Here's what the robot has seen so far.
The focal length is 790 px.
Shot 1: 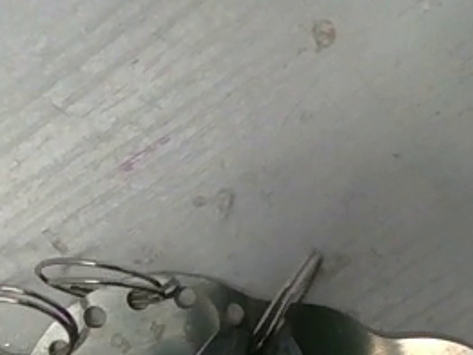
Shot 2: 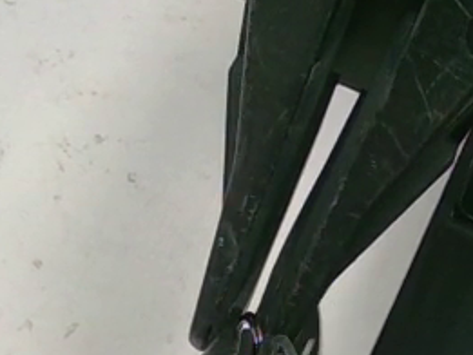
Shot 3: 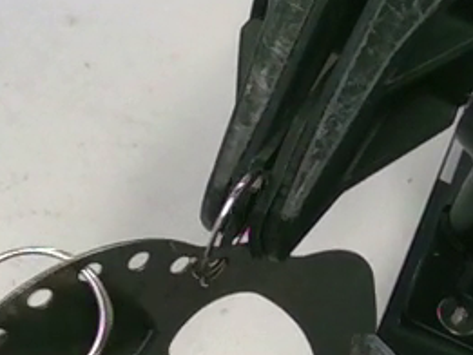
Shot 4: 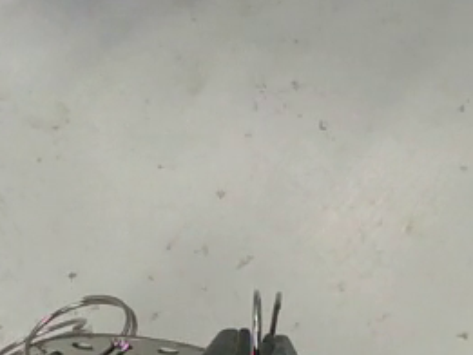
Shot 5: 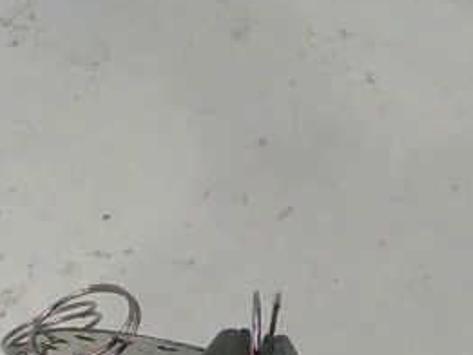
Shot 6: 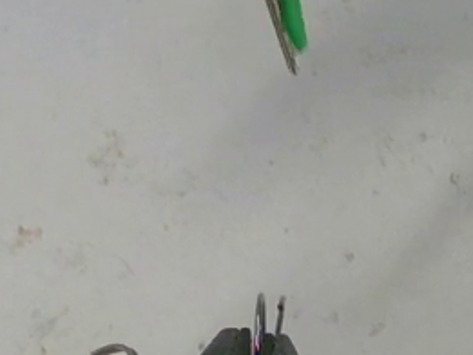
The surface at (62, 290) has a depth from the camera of 44 centimeters.
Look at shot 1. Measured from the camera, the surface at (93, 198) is 15 centimeters away.
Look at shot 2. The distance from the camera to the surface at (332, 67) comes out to 15 centimeters.
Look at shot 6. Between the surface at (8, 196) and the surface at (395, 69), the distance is 25 centimeters.
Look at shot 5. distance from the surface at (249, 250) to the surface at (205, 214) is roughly 3 centimeters
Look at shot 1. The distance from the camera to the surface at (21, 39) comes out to 15 centimeters.
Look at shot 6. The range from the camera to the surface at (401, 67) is 49 centimeters.
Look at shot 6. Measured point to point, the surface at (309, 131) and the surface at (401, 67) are 7 centimeters apart.
